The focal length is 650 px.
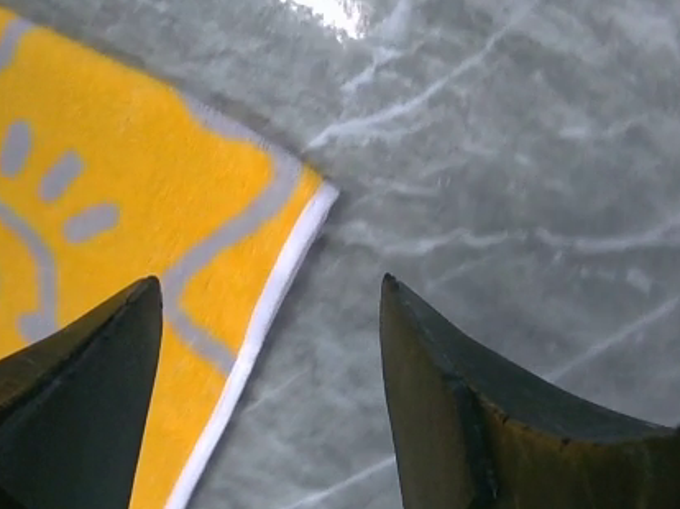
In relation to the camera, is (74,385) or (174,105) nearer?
(74,385)

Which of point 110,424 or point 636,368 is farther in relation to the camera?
point 636,368

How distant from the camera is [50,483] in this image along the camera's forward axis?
8.0cm

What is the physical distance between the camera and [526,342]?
217 millimetres

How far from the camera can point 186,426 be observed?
0.762 feet

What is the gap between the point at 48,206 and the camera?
221 millimetres

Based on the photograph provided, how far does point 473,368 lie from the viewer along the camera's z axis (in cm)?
9.4

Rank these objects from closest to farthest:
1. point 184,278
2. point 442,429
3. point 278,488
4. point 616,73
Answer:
point 442,429 < point 616,73 < point 184,278 < point 278,488

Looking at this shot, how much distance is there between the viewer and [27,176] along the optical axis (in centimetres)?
22.0

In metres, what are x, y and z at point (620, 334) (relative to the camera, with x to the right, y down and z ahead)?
(0.088, 0.025, 0.213)

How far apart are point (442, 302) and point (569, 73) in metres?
0.082

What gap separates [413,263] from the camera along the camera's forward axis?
217mm

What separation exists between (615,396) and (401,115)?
113 mm

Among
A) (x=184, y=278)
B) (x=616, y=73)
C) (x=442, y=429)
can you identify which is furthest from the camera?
(x=184, y=278)

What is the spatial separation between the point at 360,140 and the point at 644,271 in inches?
3.82

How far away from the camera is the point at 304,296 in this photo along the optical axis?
22.5cm

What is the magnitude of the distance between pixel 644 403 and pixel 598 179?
74 millimetres

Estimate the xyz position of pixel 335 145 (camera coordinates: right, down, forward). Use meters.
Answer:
(-0.002, -0.036, 0.212)

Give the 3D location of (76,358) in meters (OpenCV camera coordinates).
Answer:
(-0.039, 0.015, 0.093)

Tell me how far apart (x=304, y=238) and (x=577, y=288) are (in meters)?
0.088

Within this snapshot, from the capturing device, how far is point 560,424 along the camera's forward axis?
0.071 m

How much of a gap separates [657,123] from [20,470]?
0.192 meters
